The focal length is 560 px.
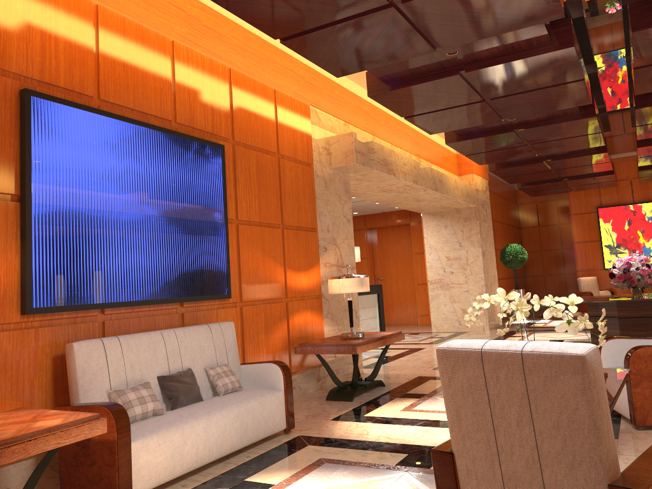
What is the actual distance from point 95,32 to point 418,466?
3873 millimetres

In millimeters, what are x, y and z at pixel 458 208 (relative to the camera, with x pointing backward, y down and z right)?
(-12773, -304, 3005)

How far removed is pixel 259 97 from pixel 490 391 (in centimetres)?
481

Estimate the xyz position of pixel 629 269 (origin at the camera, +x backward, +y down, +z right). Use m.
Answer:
(-8.01, 0.68, 4.31)

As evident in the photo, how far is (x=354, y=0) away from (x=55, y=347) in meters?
3.21

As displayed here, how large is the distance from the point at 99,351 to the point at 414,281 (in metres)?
11.7

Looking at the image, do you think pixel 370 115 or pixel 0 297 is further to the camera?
pixel 370 115

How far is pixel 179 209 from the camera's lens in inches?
187

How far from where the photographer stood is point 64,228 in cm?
379

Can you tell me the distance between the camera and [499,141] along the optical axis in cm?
891

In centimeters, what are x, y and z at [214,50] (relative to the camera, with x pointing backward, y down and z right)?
(-554, -168, -110)

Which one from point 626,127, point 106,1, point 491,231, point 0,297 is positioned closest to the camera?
point 0,297

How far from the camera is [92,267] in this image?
12.9 ft

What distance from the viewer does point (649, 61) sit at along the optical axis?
5.86m

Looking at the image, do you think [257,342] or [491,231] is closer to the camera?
[257,342]

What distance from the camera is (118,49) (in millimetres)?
4437

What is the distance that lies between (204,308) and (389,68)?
305 centimetres

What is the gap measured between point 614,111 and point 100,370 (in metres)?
10.6

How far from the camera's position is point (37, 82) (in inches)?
150

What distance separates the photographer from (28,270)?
352 centimetres

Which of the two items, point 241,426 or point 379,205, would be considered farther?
point 379,205

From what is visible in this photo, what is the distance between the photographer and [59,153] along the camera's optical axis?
382cm

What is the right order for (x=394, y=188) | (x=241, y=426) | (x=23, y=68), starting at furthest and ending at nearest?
(x=394, y=188), (x=241, y=426), (x=23, y=68)
